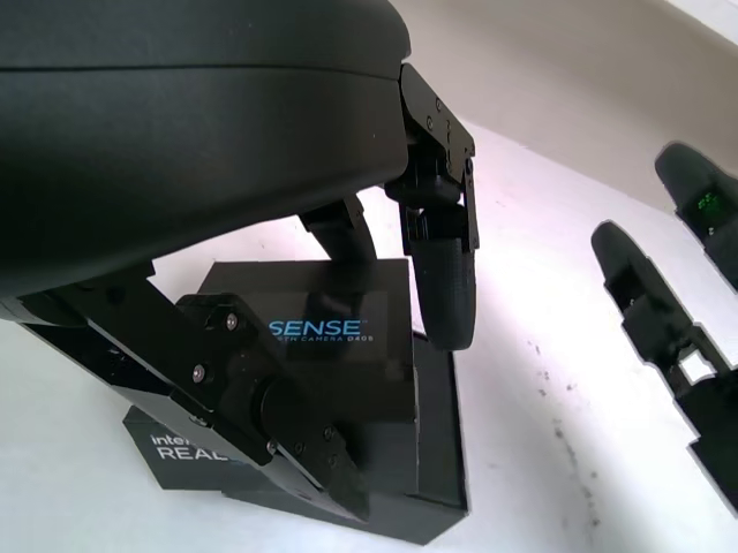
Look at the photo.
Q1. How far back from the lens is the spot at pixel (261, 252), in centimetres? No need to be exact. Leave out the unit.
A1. 27

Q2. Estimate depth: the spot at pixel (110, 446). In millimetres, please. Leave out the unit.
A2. 166

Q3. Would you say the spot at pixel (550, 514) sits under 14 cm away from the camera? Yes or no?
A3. no

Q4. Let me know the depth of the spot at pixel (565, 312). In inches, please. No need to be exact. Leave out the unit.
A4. 14

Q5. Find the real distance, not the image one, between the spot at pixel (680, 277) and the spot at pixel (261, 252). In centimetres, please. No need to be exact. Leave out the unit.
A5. 50

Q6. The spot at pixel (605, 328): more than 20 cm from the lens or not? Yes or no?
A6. yes

